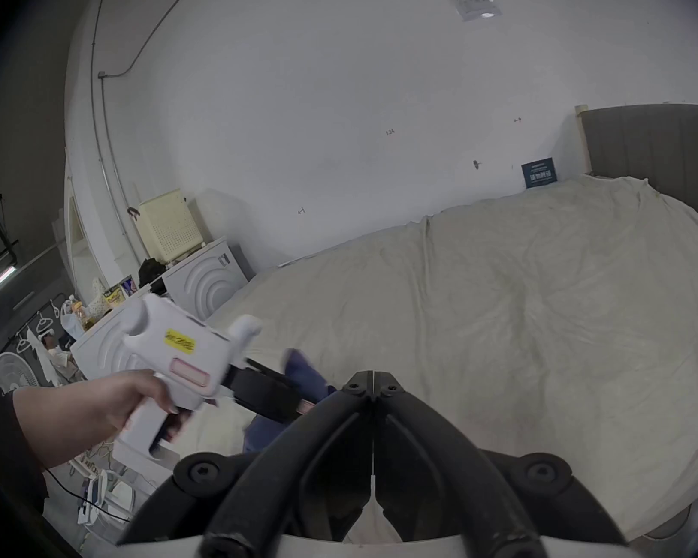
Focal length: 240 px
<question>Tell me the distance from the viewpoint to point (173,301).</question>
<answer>113.3 centimeters</answer>
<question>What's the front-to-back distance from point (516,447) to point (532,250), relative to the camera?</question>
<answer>28.1 centimeters</answer>
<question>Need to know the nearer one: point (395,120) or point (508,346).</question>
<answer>point (508,346)</answer>
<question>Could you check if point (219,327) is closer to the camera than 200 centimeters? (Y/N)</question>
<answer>Y</answer>
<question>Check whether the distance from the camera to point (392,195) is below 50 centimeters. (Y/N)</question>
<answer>N</answer>
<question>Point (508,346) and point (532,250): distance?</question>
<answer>30.6 centimeters</answer>
